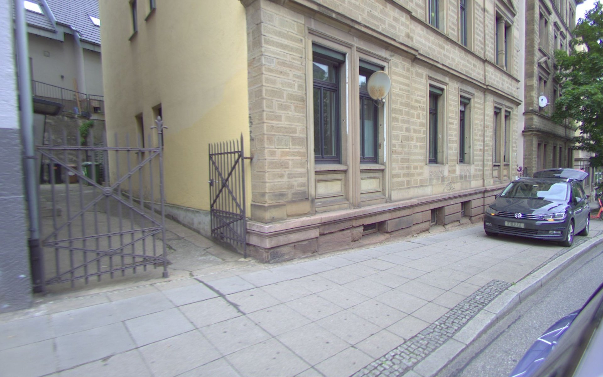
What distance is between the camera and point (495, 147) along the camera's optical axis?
12.4 metres

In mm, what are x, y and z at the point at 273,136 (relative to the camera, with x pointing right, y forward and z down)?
(-383, 4961, -740)

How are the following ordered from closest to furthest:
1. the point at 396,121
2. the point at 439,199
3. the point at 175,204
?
the point at 396,121, the point at 175,204, the point at 439,199

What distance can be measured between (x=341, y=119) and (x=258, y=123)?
6.74 ft

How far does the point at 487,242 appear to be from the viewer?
7471mm

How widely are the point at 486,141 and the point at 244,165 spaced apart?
9.95 m

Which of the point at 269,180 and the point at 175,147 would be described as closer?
the point at 269,180

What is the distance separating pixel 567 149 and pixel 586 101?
406 inches

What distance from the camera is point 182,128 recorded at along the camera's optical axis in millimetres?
7330

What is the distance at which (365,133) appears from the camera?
23.0 feet

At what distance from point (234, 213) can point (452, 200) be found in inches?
277

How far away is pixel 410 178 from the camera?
781 cm

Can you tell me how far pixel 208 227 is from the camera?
21.2 ft

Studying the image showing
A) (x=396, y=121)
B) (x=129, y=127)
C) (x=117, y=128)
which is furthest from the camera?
(x=117, y=128)

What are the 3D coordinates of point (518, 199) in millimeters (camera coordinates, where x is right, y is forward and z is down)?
(5677, 8006, 351)

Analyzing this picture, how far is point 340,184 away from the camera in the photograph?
6217mm

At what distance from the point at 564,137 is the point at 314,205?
23789mm

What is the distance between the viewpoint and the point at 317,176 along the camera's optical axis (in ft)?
19.0

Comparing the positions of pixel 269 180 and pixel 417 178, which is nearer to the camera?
pixel 269 180

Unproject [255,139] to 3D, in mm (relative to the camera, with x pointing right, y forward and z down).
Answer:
(-673, 5044, -701)

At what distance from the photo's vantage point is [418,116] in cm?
810

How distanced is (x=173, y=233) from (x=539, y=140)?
18.7m
